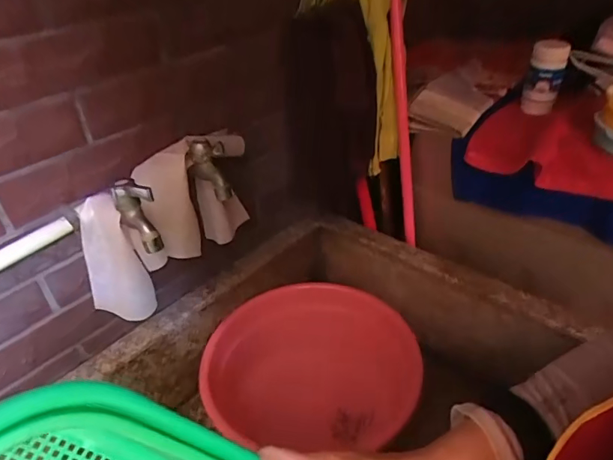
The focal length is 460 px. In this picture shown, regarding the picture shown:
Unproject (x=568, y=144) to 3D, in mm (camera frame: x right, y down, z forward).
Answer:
(402, -130, 708)

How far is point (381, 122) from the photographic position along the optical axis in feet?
2.729

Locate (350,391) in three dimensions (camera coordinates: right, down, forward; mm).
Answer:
(84, 310, 878)

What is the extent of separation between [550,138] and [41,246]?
72.3cm

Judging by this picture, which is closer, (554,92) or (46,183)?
(46,183)

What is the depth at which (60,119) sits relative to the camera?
0.512 m

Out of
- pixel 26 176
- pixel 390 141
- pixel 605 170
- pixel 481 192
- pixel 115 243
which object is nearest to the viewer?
pixel 26 176

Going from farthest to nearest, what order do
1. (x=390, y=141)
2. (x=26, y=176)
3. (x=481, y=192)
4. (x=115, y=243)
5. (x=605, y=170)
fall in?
(x=390, y=141) → (x=481, y=192) → (x=605, y=170) → (x=115, y=243) → (x=26, y=176)

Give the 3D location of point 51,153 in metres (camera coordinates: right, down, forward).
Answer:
(-0.293, -0.088, 0.527)

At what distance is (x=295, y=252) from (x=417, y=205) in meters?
0.281

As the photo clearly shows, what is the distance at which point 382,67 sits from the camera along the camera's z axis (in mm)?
837

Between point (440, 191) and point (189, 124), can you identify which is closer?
point (189, 124)

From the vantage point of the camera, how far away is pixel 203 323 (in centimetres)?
80.1

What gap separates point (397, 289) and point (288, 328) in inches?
8.94

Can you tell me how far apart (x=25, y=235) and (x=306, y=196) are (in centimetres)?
49.5

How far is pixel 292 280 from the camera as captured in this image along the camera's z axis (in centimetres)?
100.8

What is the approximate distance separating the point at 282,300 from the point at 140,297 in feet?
1.134

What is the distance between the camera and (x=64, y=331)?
0.609 meters

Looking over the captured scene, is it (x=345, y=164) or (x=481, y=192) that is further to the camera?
(x=345, y=164)

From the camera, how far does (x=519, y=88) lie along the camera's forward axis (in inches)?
33.24

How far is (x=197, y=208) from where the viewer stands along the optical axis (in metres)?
0.697

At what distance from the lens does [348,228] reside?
2.974 feet

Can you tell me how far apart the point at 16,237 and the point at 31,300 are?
0.296 ft
